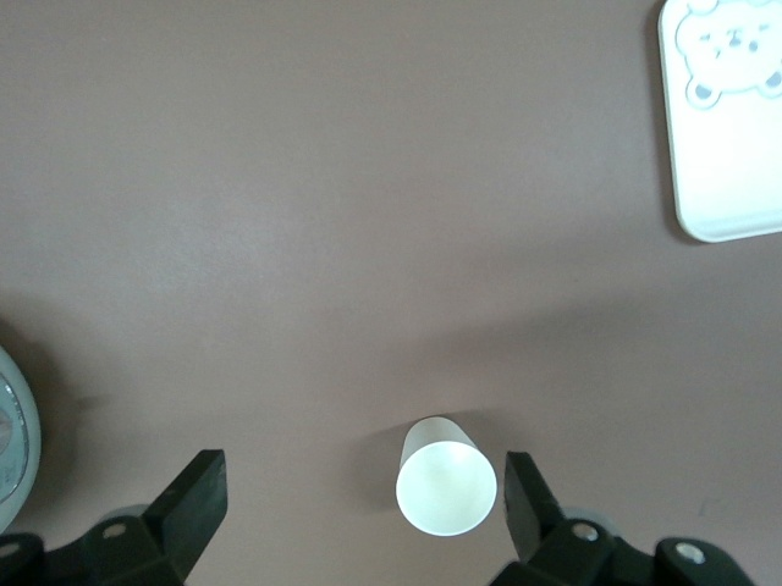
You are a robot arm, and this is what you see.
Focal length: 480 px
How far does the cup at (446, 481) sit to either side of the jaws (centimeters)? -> About 4.8 centimeters to the right, I think.
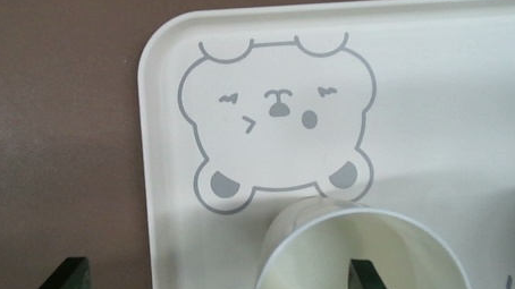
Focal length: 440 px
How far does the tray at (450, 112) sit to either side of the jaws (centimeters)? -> About 11.9 centimeters to the right, I think.
